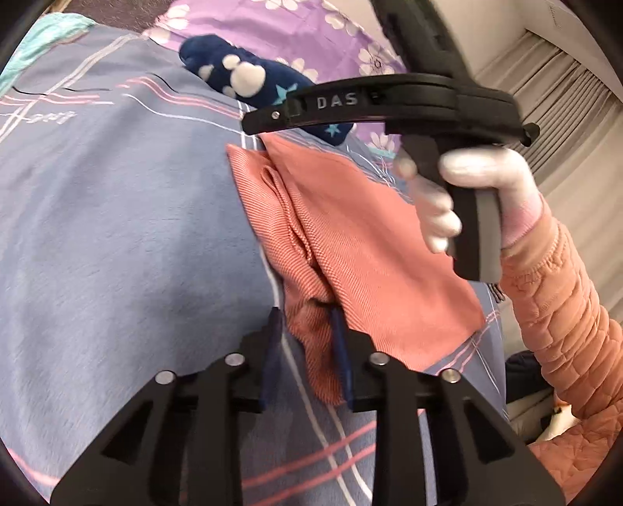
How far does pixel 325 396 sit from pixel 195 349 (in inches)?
2.67

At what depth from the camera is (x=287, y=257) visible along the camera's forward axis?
13.5 cm

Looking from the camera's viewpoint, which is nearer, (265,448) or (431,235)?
(265,448)

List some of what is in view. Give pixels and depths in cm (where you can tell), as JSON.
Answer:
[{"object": "salmon-orange cloth", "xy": [370, 253]}, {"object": "blue-grey plaid bedsheet", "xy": [117, 234], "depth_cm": 9.1}, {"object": "quilted orange sleeve", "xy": [565, 331]}]

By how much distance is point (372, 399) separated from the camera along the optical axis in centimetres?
6.4

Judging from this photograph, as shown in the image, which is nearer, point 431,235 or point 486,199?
point 486,199

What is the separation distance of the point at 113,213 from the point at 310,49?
1.013 metres

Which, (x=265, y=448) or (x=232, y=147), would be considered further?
(x=232, y=147)

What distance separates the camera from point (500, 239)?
119mm

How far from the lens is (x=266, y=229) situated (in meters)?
0.146

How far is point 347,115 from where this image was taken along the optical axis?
0.093m

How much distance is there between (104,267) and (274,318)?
0.278 feet

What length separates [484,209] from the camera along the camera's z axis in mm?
114

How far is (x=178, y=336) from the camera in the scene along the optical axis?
87 mm

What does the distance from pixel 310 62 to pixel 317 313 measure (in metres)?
1.015

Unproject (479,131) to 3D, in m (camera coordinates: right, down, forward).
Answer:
(0.077, -0.055, 0.078)

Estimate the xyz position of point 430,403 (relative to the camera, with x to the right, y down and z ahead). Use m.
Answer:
(0.041, 0.050, 0.061)

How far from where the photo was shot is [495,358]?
0.337 meters
